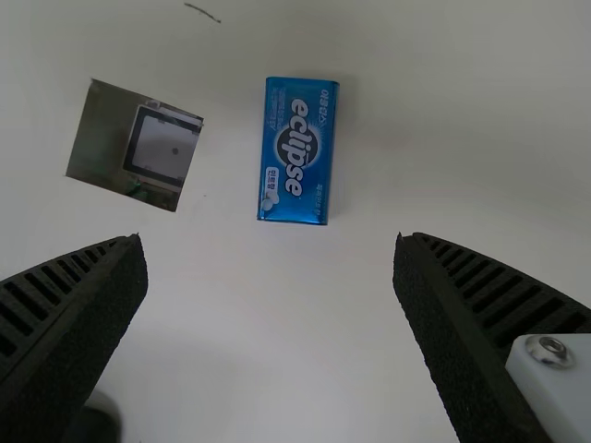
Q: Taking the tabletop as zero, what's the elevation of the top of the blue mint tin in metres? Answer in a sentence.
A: Its top is 0.026 metres up.
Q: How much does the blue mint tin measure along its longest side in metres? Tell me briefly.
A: 0.074 metres or so.
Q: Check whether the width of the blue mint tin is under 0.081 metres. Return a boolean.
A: true
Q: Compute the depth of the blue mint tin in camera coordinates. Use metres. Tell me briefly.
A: Approximately 0.191 metres.
